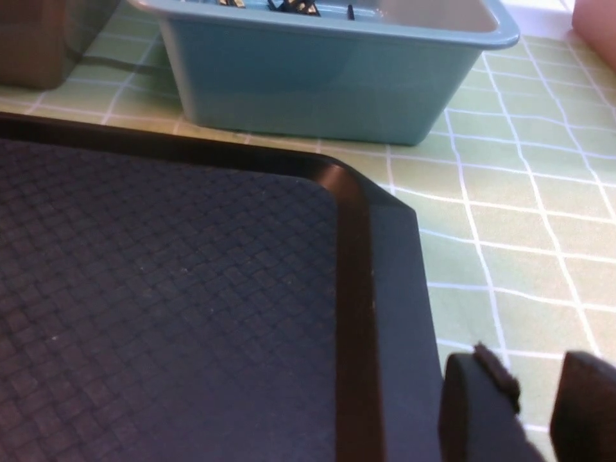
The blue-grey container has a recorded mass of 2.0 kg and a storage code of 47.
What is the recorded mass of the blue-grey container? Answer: 2.0 kg
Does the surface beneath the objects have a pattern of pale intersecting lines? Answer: Yes, it does.
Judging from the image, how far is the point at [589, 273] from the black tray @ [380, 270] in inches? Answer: ~5.4 inches
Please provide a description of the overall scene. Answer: A large black tray with a textured interior and a raised rim occupies the left side of the view, resting on a light green surface with a grid of white lines. Behind it stands a blue-grey container with a few small items inside, and parts of other objects are visible at the upper corners. Dark, blurred gripper fingers appear at the lower right.
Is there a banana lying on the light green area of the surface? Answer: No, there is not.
